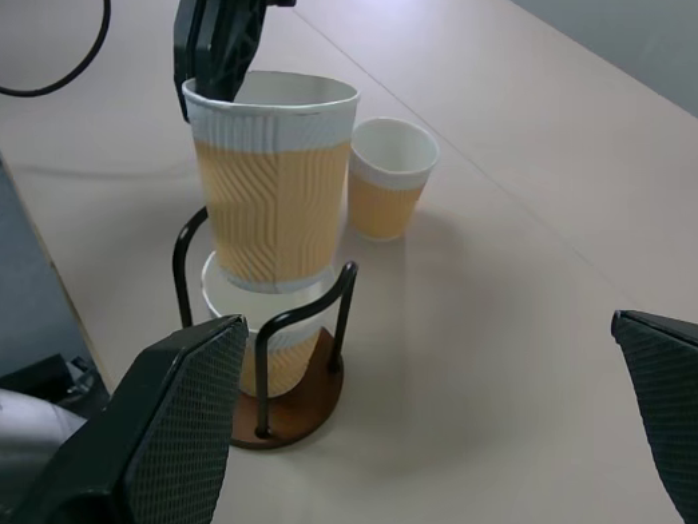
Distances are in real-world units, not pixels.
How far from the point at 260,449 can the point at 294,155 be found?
193 millimetres

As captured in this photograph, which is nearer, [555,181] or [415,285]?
[415,285]

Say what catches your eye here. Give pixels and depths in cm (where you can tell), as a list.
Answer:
- paper cup (273, 186): 21.5 cm
- wire cup holder (286, 408)

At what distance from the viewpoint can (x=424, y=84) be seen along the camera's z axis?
2.057 feet

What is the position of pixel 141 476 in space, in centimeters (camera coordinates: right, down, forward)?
(-2.4, 2.5, 6.1)

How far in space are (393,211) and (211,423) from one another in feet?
1.151

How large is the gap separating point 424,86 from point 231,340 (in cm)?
58.3

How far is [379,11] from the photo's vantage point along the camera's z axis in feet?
2.432

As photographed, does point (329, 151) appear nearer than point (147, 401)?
No

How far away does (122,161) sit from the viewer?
0.468 meters

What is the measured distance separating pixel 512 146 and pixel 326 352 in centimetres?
34.2

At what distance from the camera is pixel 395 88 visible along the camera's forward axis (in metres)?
0.610

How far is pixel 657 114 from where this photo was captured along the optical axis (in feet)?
2.311

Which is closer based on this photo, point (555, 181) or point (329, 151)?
point (329, 151)

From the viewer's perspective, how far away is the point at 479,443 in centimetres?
34.4

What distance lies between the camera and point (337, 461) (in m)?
0.322

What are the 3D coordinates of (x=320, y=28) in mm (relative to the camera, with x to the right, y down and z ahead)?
(-37, -300, 680)

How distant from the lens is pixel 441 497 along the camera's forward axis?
12.51 inches
